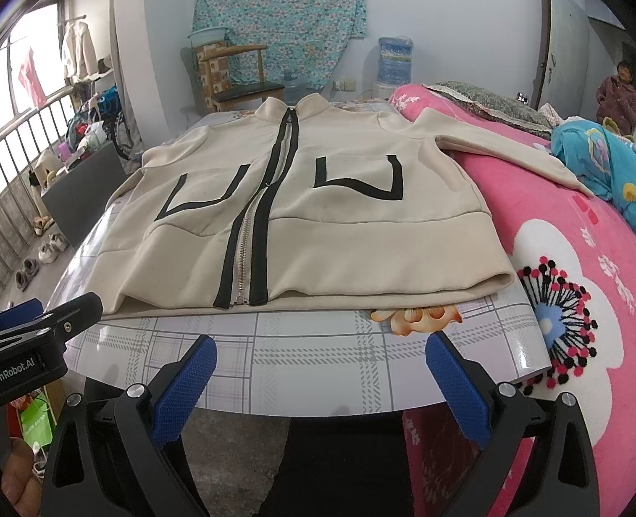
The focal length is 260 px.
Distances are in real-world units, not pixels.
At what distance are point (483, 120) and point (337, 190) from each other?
580 millimetres

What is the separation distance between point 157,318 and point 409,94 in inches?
33.42

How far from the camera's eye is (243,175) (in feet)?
1.161

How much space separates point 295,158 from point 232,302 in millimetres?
256

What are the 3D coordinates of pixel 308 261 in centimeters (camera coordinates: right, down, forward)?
(-0.8, 0.3, 23.0)

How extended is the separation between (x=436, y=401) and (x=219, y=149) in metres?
0.504

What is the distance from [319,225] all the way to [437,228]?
0.122 meters

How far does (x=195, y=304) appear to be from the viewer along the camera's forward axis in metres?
0.206

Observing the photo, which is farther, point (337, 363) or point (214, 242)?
point (214, 242)

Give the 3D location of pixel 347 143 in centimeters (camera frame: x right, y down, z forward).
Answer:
(5.1, -20.4, 42.4)

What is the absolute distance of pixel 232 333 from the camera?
0.196 metres

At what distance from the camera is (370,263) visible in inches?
9.04

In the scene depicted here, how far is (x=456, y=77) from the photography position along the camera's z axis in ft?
4.821

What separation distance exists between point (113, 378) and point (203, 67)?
2.047m

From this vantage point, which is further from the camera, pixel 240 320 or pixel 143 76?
pixel 143 76

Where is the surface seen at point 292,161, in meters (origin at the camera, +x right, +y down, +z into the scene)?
(-0.039, -0.150, 0.377)

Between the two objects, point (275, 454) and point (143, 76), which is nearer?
point (275, 454)

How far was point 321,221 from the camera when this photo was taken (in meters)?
0.263

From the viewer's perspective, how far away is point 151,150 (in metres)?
0.457

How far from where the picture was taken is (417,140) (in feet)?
1.278

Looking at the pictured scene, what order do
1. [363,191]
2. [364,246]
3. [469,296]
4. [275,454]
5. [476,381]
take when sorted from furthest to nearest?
[275,454], [363,191], [364,246], [469,296], [476,381]

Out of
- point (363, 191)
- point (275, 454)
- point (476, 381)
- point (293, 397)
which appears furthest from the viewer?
point (275, 454)

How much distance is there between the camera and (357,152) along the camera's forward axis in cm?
39.1
